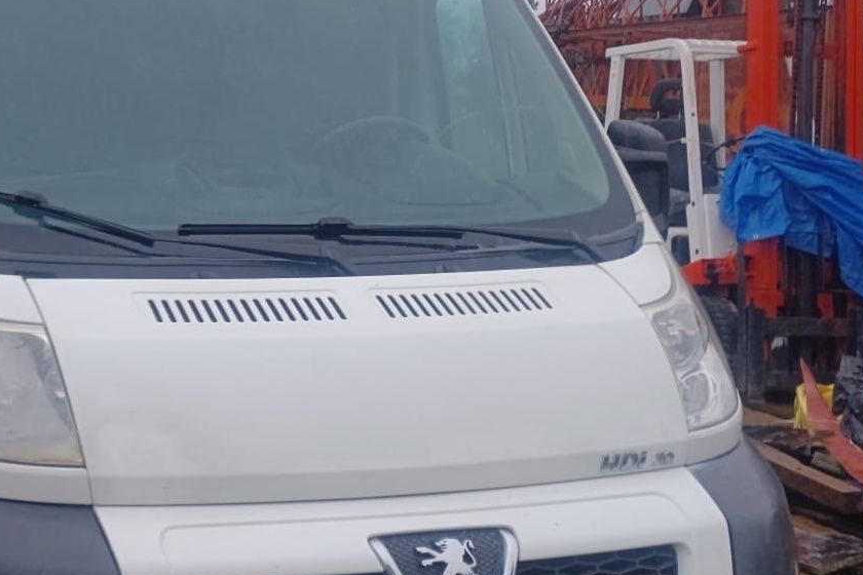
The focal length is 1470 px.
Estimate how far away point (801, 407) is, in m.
6.902
